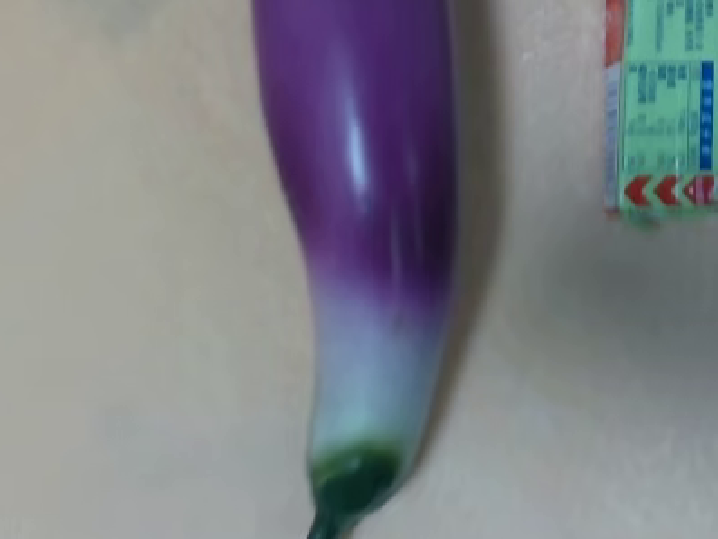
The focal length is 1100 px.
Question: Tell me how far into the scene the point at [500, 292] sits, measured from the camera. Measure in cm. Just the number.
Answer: 24.4

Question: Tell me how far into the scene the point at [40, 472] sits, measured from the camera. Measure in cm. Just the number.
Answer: 23.7

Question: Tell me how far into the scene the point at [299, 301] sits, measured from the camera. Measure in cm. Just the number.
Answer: 24.3

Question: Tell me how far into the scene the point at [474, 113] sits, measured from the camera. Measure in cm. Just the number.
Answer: 24.7

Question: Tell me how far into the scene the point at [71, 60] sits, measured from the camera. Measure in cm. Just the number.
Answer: 24.6

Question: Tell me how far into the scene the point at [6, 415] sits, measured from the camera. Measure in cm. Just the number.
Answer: 23.8

